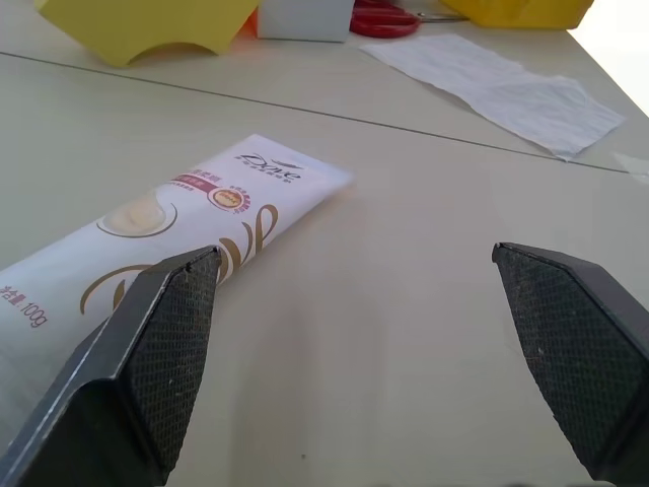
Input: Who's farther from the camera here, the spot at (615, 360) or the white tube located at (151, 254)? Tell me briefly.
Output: Farther: the white tube located at (151, 254)
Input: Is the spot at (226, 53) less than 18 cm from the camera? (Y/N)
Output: N
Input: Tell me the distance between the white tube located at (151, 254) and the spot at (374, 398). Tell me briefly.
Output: Close to 8.1 cm.
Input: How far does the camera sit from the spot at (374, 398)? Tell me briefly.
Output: Roughly 12.6 cm from the viewpoint.
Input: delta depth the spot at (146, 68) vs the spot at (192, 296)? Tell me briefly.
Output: Around 18.9 cm deeper.
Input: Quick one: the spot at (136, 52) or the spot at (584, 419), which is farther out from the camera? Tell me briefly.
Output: the spot at (136, 52)
